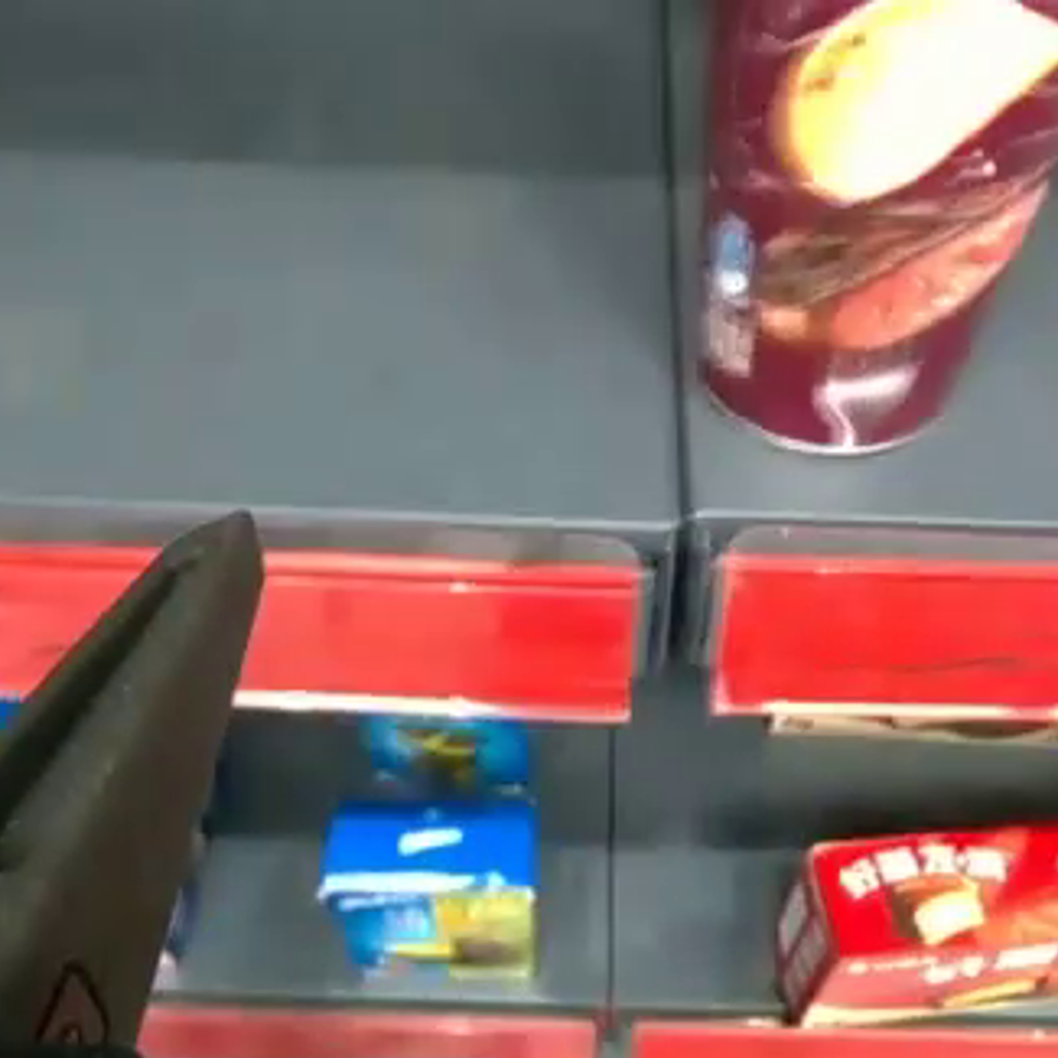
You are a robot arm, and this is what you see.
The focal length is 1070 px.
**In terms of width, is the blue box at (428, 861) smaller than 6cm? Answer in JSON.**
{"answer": false}

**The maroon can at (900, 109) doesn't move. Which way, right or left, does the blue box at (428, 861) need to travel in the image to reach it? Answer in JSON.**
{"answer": "right"}

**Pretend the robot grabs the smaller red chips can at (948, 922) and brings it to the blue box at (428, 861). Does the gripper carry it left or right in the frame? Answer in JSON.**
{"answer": "left"}

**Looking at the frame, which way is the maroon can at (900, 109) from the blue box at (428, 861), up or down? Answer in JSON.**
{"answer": "up"}

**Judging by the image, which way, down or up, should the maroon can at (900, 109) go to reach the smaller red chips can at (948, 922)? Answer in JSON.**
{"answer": "down"}

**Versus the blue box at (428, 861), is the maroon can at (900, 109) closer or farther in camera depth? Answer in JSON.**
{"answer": "closer"}

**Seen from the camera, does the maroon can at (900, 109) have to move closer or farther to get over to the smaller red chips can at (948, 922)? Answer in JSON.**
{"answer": "farther"}

